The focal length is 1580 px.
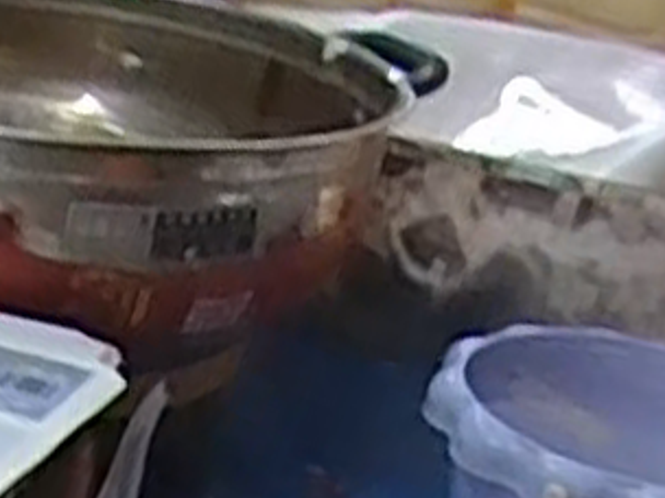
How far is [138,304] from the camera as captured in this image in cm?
58.5

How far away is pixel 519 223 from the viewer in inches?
34.65

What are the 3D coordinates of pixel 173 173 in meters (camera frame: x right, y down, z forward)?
(-0.058, -0.028, 0.577)

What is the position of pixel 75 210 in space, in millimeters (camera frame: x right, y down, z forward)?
(-92, -14, 557)

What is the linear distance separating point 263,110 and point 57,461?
0.35 m

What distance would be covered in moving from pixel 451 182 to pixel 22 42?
25.5 centimetres

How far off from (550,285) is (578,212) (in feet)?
0.18

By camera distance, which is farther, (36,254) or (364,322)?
(364,322)

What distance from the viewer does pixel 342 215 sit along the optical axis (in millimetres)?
630

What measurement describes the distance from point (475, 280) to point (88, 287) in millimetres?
377

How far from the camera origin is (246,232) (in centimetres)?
57.7

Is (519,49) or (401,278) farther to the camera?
(519,49)

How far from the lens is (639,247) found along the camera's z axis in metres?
0.87

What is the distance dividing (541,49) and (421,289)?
0.35 metres

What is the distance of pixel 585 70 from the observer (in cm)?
120.7

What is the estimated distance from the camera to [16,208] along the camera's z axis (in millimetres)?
555

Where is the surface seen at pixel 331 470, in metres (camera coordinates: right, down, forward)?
(-0.001, 0.108, 0.770)

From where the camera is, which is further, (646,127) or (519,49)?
(519,49)

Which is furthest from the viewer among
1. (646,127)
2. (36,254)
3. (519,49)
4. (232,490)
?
(519,49)

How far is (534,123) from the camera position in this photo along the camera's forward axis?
111.4 cm

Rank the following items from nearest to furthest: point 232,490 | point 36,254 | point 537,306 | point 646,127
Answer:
1. point 36,254
2. point 232,490
3. point 537,306
4. point 646,127

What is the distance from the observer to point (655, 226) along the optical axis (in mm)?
855

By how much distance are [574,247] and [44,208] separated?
40.2 centimetres
